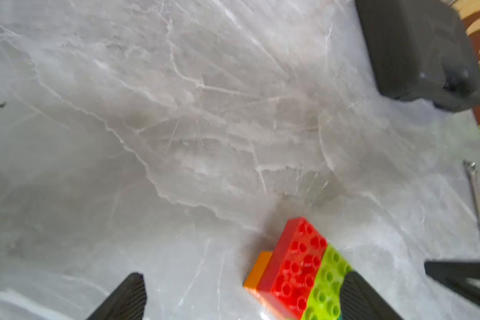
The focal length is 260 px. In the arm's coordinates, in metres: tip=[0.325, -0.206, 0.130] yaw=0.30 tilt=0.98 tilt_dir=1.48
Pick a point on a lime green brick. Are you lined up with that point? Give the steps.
Lime green brick: at (320, 315)
Where the gripper would land if lowered straight down: (163, 274)
Gap right in the picture ≈ 0.112 m
Gap up in the picture ≈ -0.027 m
Picture right, in the arm's axes = (cos(yaw), sin(yaw)) = (cos(0.30), sin(0.30)) = (0.955, 0.296)
Picture up, in the arm's axes = (-sin(yaw), cos(yaw)) = (-0.296, 0.955)
Move = gap right × picture right + gap up × picture up = 0.112 × (0.955, 0.296) + (-0.027) × (-0.296, 0.955) = (0.115, 0.007) m
Target = tip + move = (0.325, -0.206) + (0.115, 0.007) = (0.440, -0.199) m
Length of the move = √(0.115² + 0.007²) = 0.115 m
Lined up (within 0.02 m)? 0.115 ≥ 0.02, so no
